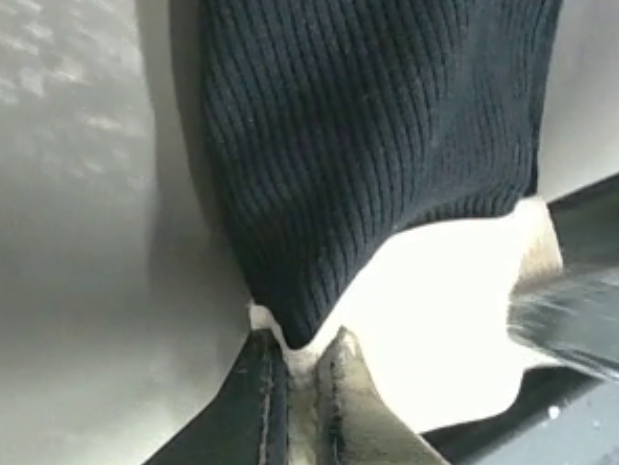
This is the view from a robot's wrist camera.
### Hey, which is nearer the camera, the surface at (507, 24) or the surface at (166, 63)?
surface at (166, 63)

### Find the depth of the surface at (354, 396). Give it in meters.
0.108

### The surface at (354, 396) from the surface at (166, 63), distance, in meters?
0.055

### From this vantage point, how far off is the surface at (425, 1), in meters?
0.127

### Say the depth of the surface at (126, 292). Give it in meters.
0.131

